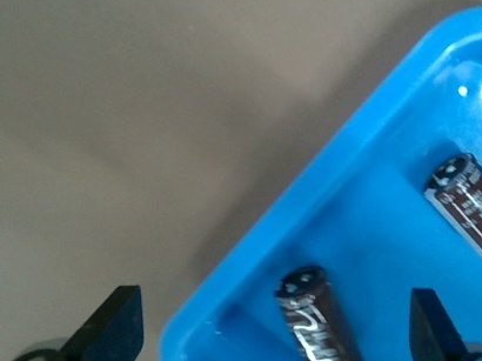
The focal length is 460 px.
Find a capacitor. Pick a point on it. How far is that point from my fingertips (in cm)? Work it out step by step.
Where the fingertips would meet: at (276, 312), depth ≈ 16.4 cm
Capacitor: at (305, 294), depth ≈ 23.0 cm
Forward = object depth - fingertip depth = 23.0 - 16.4 = 6.6 cm
Right of the fingertips ≈ 1.0 cm
Down from the fingertips ≈ 1.6 cm
Total distance = sqrt(forward^2 + right^2 + down^2) = sqrt(6.6^2 + 1.0^2 + 1.6^2) = 6.9 cm
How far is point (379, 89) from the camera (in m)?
0.196
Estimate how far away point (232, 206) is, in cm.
25.3
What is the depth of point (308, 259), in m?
0.253
